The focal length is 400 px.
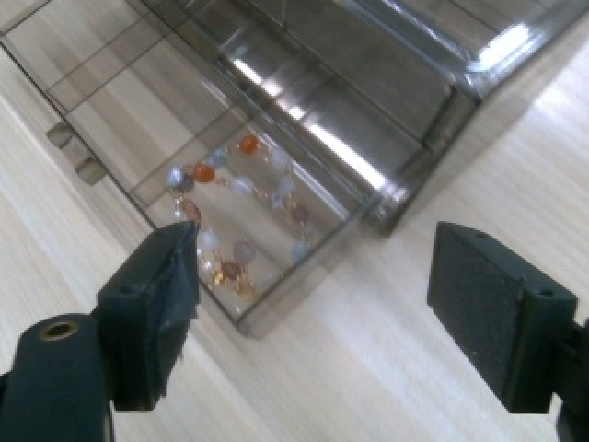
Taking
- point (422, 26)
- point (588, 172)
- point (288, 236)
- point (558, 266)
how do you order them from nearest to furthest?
point (422, 26), point (288, 236), point (558, 266), point (588, 172)

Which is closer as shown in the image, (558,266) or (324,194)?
(324,194)

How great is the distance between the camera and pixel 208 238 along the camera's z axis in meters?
0.167

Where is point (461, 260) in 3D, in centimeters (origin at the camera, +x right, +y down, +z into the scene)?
(3.7, 0.9, 9.0)

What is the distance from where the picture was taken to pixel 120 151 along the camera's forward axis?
0.218 metres

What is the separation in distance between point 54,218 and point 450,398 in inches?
8.31

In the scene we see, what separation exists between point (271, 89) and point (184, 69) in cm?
5.5

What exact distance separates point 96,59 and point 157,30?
1.68 inches

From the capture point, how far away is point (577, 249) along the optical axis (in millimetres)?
207

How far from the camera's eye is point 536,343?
0.070 metres

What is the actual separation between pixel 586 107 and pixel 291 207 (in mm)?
195

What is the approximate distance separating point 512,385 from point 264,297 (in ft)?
0.312

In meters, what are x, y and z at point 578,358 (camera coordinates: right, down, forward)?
(0.046, 0.022, 0.067)

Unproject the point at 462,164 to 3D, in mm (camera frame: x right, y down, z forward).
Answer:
(92, -31, 223)

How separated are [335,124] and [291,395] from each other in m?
0.143

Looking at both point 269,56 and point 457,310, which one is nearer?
point 457,310

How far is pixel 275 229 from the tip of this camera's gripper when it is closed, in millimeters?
58

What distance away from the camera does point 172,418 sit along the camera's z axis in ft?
0.557

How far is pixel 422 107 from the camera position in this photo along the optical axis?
0.129 metres

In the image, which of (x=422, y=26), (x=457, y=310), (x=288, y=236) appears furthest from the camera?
(x=288, y=236)

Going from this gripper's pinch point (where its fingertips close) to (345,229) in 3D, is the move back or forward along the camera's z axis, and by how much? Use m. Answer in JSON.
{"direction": "forward", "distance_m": 0.033}

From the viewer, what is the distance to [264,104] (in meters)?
0.232

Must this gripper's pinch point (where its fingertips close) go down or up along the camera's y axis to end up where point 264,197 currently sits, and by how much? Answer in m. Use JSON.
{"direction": "up", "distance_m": 0.019}

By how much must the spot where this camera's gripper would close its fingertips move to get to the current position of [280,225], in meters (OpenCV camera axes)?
(-0.010, -0.007, 0.058)

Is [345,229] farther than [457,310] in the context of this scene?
Yes

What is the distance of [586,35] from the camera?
0.845ft

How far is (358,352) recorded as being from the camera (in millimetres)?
184
